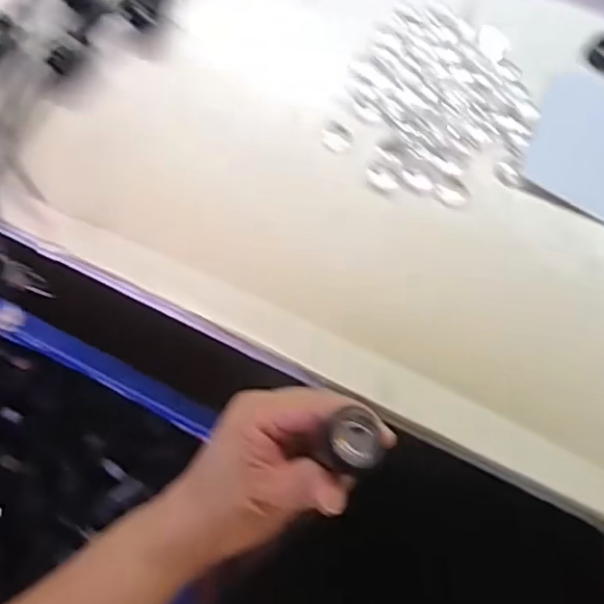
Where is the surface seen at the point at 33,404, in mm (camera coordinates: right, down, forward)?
(-334, 120, 768)

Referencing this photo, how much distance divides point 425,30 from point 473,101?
3.00 inches

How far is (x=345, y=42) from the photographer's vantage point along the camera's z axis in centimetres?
43.4

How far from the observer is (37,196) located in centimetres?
38.3

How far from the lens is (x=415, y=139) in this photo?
1.340ft

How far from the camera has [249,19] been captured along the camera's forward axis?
17.44 inches

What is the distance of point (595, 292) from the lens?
376 mm

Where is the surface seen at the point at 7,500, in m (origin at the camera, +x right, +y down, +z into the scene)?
(-0.346, 0.225, 0.747)

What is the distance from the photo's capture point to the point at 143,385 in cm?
68.2

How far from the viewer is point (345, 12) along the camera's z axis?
44.5 cm

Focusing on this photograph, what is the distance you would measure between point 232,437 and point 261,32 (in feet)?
1.02

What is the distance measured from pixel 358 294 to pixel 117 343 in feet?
1.21

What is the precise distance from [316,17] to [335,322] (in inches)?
9.80

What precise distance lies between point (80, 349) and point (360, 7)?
0.46 meters

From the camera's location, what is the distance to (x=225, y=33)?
438 mm

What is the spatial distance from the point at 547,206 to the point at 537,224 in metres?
0.02

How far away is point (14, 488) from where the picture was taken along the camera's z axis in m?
0.75

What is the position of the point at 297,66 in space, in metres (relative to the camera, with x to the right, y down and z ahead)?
(-0.004, -0.183, 0.430)
